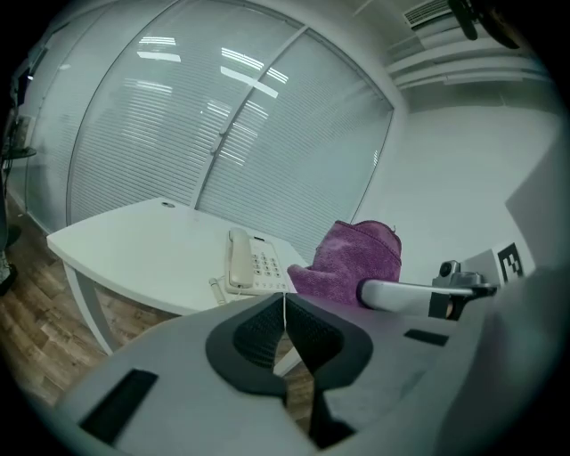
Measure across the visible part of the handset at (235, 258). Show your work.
Physical size ≈ 5.8 cm
Edges: (226, 258), (250, 258)
Size in pixels = 250 − 226 = 24 px
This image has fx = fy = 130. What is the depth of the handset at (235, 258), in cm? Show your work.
Distance from the camera = focal length × physical size ÷ size in pixels = 130 × 5.8 ÷ 24 = 31.4 cm
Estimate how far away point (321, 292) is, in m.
0.114
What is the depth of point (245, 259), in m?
0.307
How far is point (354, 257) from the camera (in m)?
0.117
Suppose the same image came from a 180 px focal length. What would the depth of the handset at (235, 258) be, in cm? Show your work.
Distance from the camera = focal length × physical size ÷ size in pixels = 180 × 5.8 ÷ 24 = 43.5 cm
